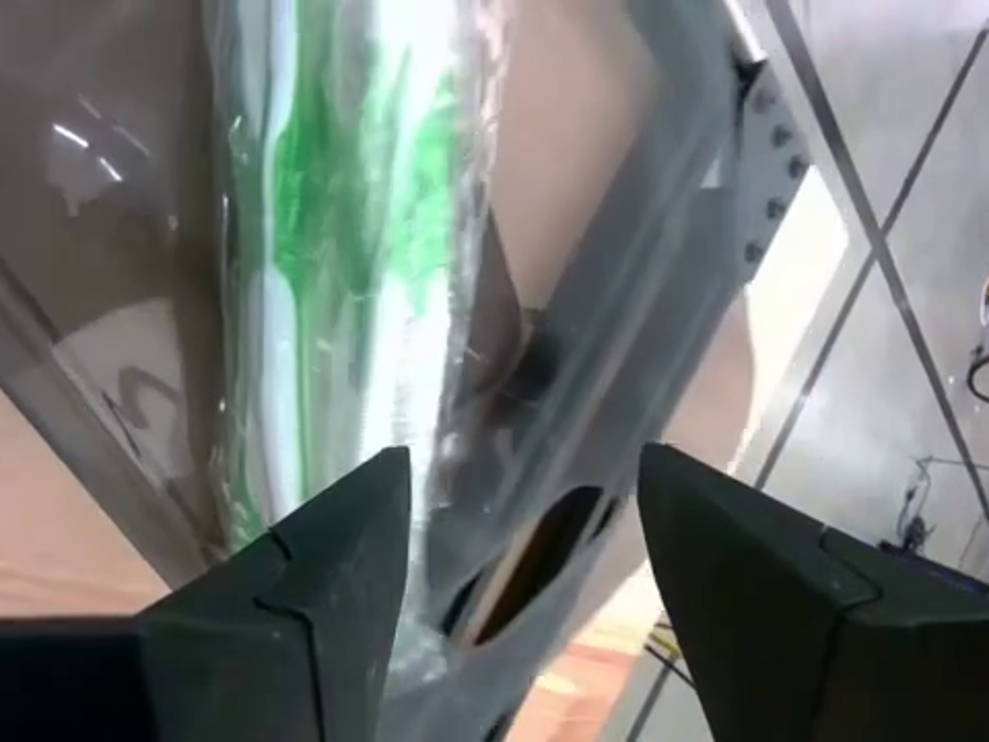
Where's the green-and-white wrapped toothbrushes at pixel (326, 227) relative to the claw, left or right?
left
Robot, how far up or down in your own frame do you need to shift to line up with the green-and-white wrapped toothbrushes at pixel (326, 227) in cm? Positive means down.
-3.4
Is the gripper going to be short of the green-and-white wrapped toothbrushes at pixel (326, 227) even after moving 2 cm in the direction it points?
yes
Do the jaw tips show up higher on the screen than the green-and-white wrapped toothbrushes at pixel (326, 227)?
no
